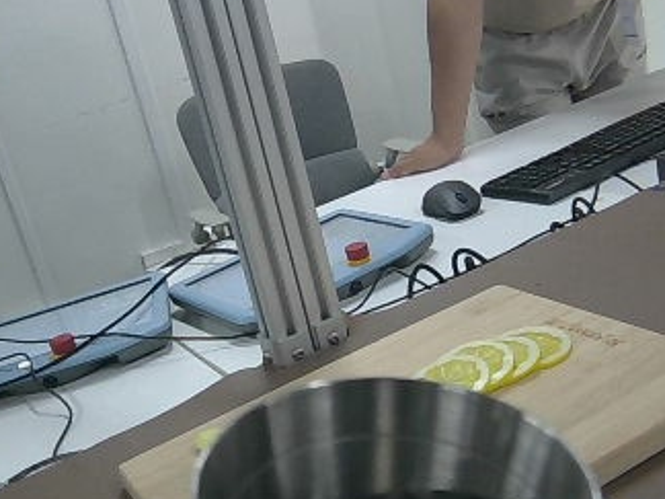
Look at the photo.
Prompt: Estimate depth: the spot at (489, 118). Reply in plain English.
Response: Approximately 1.88 m.

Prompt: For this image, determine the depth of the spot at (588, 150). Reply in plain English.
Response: 1.42 m from the camera.

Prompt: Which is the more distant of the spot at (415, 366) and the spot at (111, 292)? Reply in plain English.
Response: My answer is the spot at (111, 292).

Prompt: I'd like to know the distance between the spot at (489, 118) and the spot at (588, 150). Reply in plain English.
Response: ~0.48 m

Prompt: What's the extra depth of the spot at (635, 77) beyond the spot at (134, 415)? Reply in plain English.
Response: Around 0.89 m, I think.

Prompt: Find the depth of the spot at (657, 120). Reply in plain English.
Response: 1.47 m.

